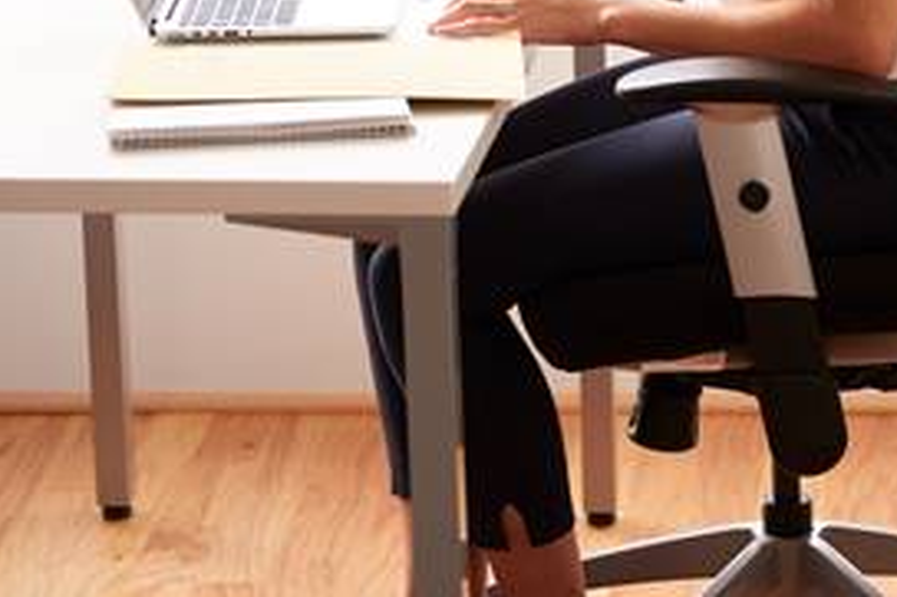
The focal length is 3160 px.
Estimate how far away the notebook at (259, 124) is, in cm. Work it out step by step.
Endpoints: (107, 130), (413, 116)
Actual size ≈ 23.2 cm
Size in the image = √((413 − 107)² + (130 − 116)²) = 306 px
Depth = focal length × actual size / size in the image = 3160 × 23.2 / 306 = 239.6 cm
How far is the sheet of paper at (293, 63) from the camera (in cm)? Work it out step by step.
Endpoints: (114, 69), (526, 69)
Actual size ≈ 32.9 cm
Size in the image = 526 − 114 = 412 px
Depth = focal length × actual size / size in the image = 3160 × 32.9 / 412 = 252.3 cm
